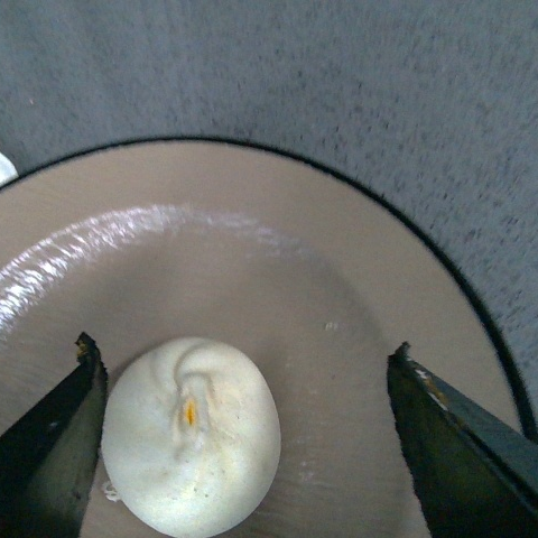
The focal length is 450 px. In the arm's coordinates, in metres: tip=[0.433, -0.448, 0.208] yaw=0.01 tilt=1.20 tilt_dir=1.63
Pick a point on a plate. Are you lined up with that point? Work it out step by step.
Plate: at (137, 246)
Spot straight below the gripper: (246, 418)
Offset right in the picture ~ -0.043 m
Offset up in the picture ~ 0.081 m
Picture right, in the arm's axes = (cos(yaw), sin(yaw)) = (cos(0.01), sin(0.01)) = (1.000, 0.010)
Picture up, in the arm's axes = (-sin(yaw), cos(yaw)) = (-0.010, 1.000)
Move = offset right * picture right + offset up * picture up = -0.043 * (1.000, 0.010) + 0.081 * (-0.010, 1.000) = (-0.044, 0.081) m
Target = tip + move = (0.433, -0.448) + (-0.044, 0.081) = (0.389, -0.367) m
Length of the move = sqrt((-0.044)**2 + 0.081**2) = 0.092 m
Lined up (within 0.02 m)? 0.092 >= 0.02, so no
